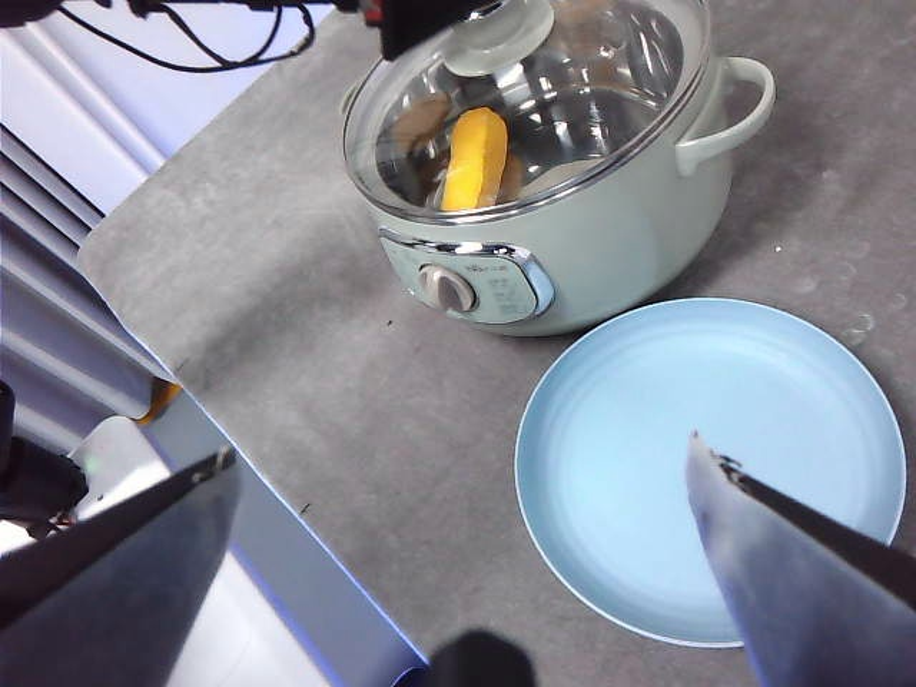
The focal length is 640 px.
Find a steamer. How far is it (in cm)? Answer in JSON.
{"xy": [573, 215], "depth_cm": 35.0}
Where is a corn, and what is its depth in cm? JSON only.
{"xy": [473, 159], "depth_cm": 47.0}
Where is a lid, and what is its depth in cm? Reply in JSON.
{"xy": [530, 100], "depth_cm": 50.0}
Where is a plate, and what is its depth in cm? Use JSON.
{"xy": [630, 455], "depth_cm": 38.4}
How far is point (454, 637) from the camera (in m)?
0.37
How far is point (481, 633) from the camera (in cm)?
36.3
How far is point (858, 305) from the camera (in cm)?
39.2
